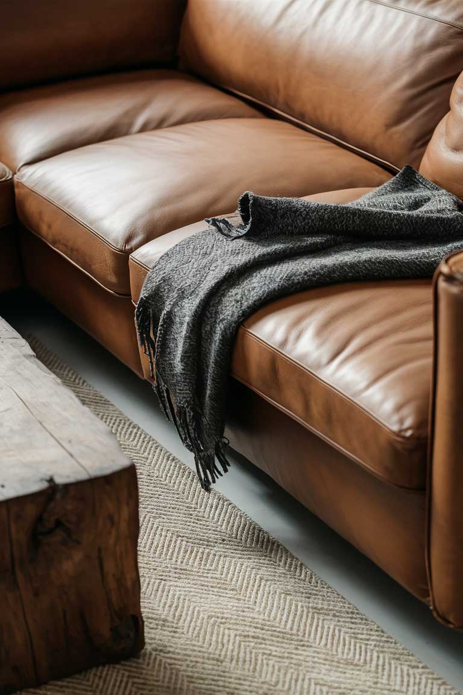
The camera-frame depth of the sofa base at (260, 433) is 237.7 centimeters.
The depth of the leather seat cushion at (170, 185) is 267.4 centimeters.
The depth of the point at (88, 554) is 201.0 centimeters.
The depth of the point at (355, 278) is 227.4 centimeters.
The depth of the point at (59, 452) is 199.5 centimeters.
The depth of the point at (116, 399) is 285.9 centimeters.
